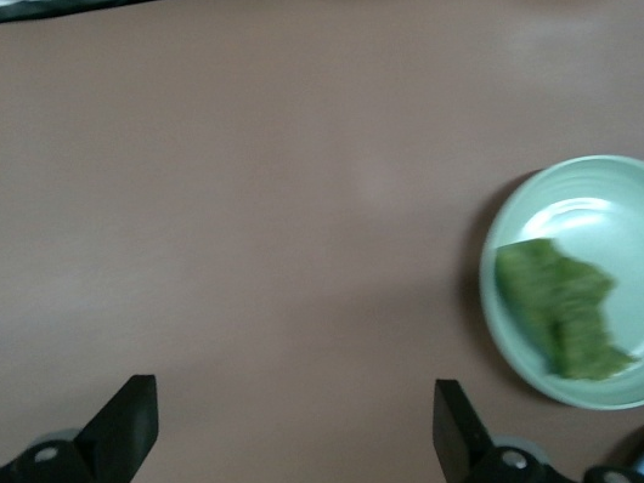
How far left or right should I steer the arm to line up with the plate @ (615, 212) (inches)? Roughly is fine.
right 10 inches

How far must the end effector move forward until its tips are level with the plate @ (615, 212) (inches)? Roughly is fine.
approximately 9 inches

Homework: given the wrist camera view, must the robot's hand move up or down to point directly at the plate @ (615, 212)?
up

